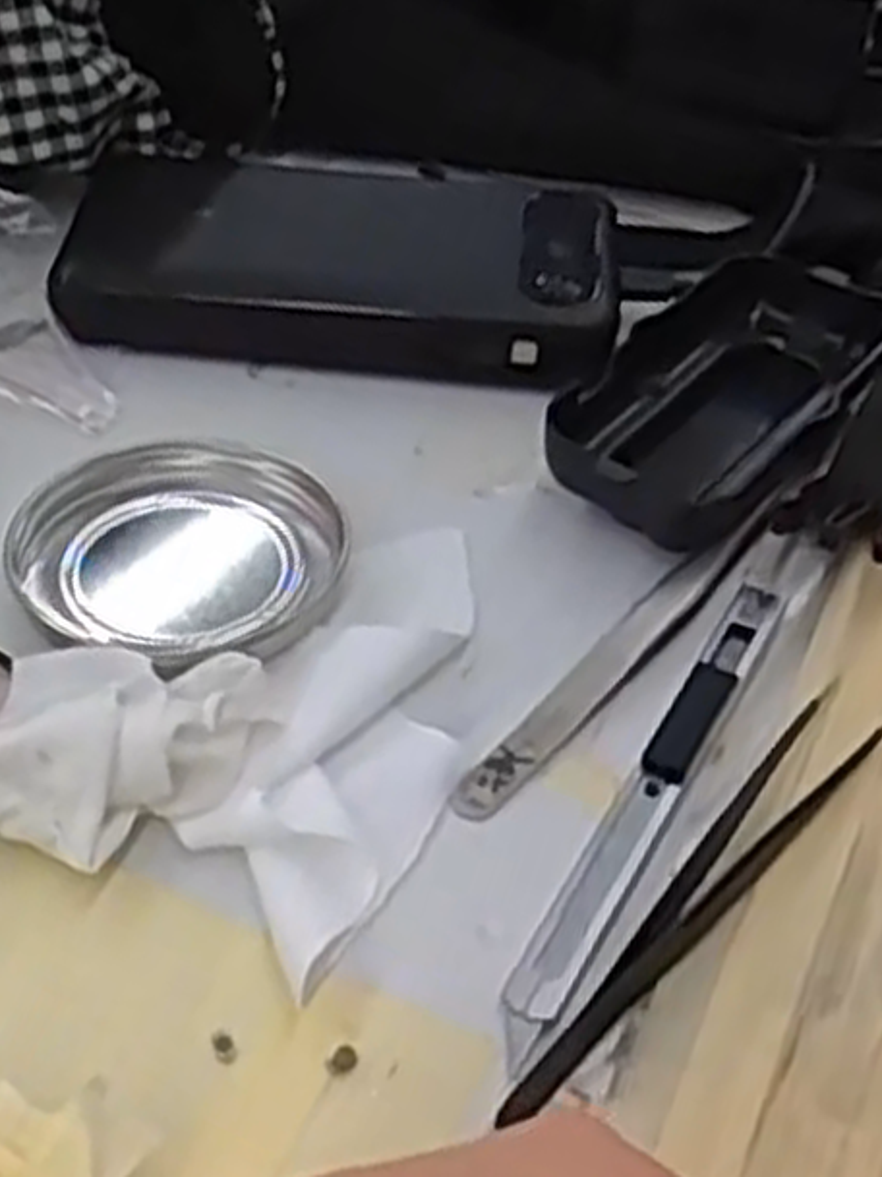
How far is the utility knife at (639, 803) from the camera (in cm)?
32.8
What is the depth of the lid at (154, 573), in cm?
37.1
